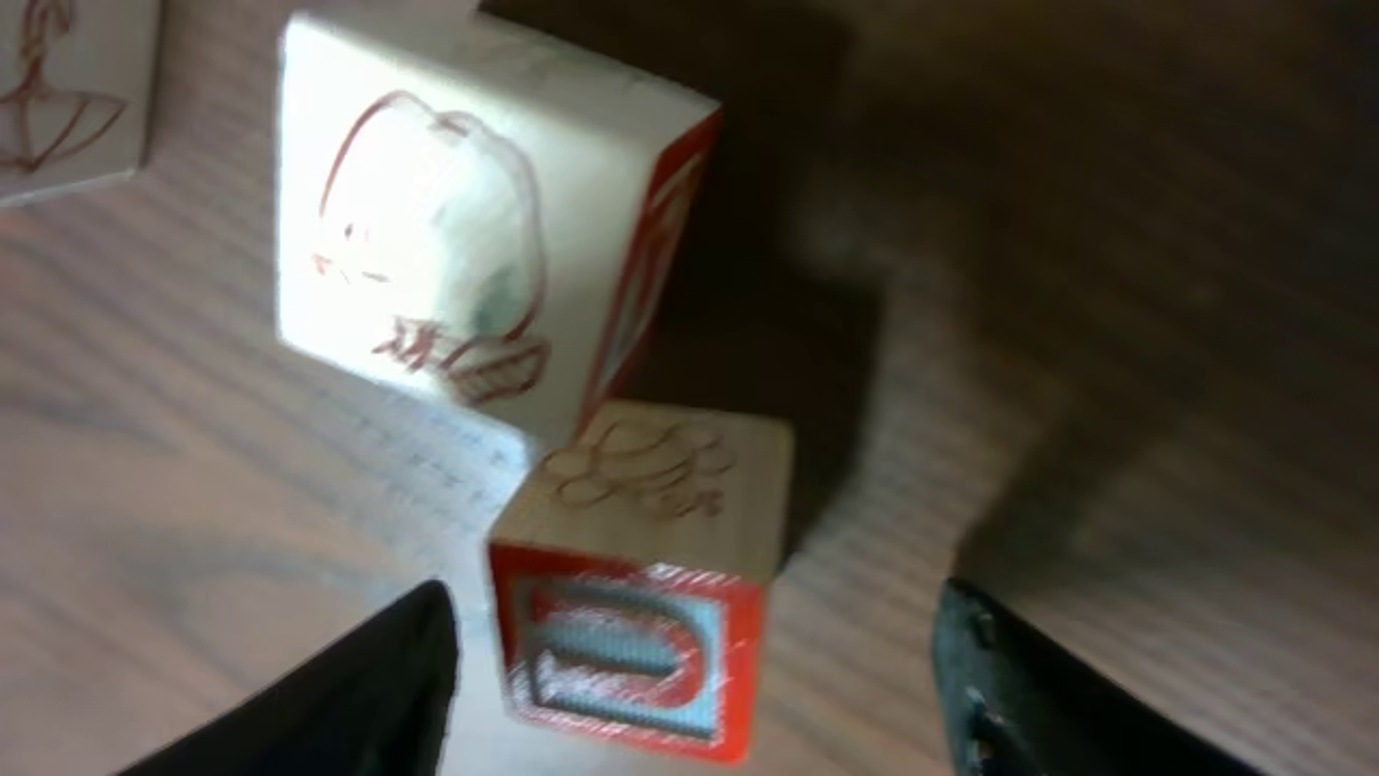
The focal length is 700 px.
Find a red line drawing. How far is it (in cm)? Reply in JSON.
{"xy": [653, 464], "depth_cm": 8.1}
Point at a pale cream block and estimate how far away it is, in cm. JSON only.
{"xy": [78, 44], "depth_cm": 7.7}
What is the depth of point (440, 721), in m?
0.088
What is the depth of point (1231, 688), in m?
0.094
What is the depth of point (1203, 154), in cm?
6.6
